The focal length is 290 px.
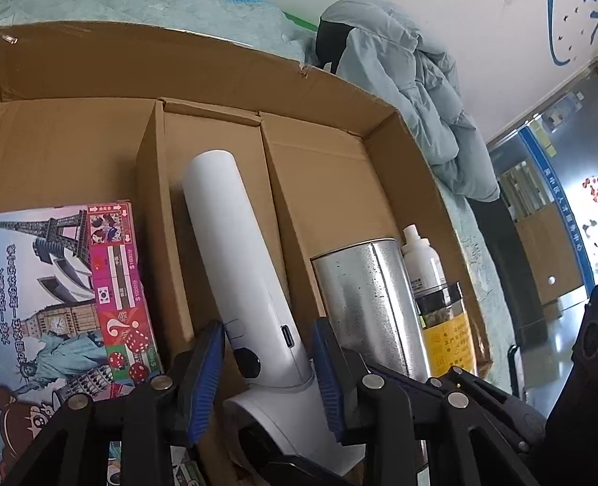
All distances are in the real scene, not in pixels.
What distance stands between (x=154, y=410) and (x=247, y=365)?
0.195 ft

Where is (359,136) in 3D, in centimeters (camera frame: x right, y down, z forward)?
(9.5, -16.2, 42.0)

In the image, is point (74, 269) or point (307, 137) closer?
point (74, 269)

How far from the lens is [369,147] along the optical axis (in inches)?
16.38

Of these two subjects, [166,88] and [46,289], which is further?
[166,88]

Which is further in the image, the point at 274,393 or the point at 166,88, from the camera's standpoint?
the point at 166,88

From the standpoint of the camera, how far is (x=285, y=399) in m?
0.106

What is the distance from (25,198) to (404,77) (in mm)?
567

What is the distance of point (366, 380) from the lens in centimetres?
7.6

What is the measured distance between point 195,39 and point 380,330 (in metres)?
0.274

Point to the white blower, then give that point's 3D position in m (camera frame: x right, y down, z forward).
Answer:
[231,244], at (-0.029, 0.001, 0.121)

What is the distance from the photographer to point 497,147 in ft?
7.237

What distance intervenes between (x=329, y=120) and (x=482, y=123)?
217.7 centimetres

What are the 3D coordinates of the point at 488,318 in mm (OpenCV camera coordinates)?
(396, 150, 495)

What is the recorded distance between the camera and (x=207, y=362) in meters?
0.085

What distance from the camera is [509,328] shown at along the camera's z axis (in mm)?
573

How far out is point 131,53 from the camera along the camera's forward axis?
0.598ft

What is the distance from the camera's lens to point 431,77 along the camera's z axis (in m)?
0.468
